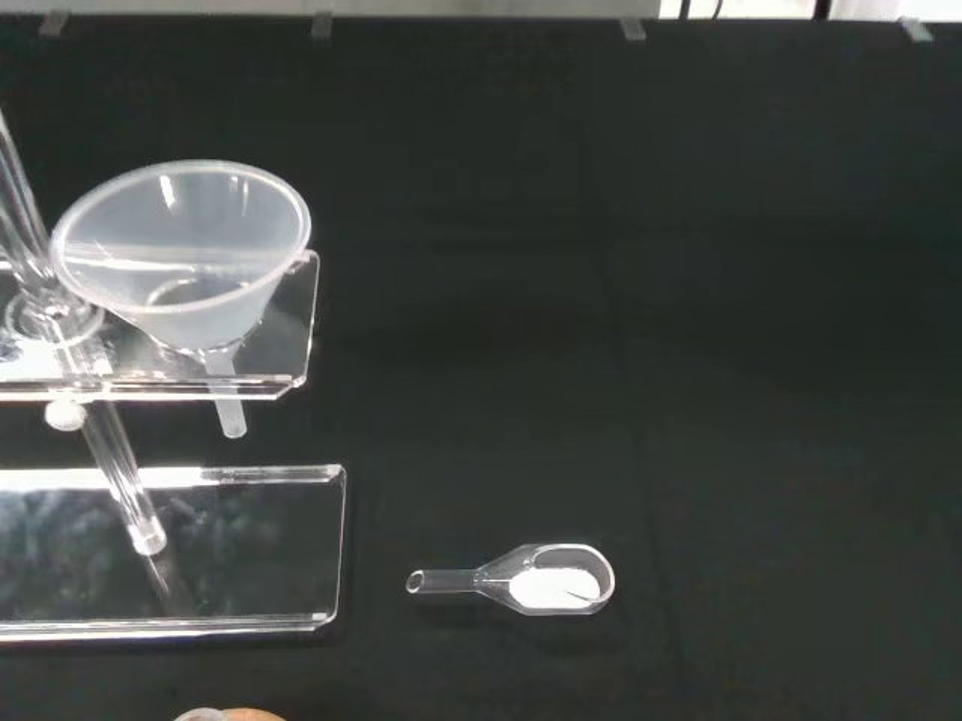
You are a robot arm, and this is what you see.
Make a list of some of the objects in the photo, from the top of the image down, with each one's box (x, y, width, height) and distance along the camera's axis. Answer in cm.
- clear glass tube: [0, 114, 59, 183], 32.9 cm
- clear acrylic stand: [0, 116, 346, 525], 48.6 cm
- clear plastic funnel: [51, 161, 260, 190], 36.0 cm
- clear glass tube: [83, 401, 84, 155], 41.3 cm
- clear plastic scoop: [406, 544, 209, 72], 47.8 cm

